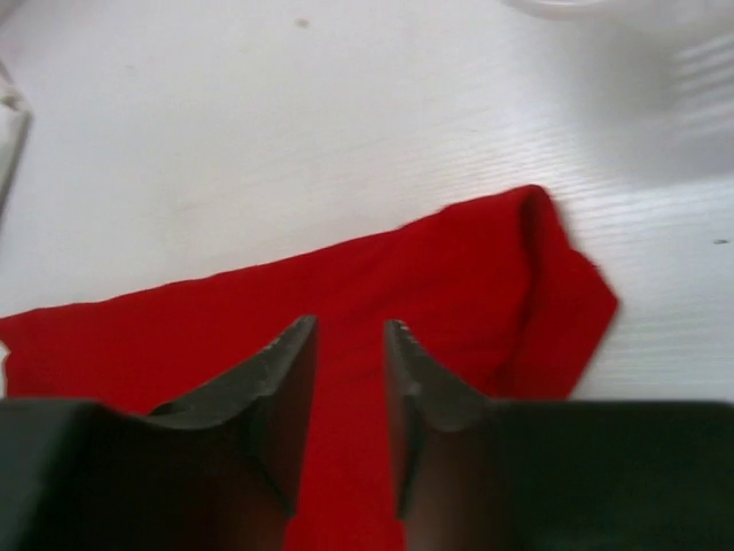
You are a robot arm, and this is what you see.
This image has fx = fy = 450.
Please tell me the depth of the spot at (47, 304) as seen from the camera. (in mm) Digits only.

499

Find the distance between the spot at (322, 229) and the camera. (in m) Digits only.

0.285

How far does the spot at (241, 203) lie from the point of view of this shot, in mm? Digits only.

327

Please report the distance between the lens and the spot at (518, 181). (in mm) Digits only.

219

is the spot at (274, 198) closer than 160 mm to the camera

no

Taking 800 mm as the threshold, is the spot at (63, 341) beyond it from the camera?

no

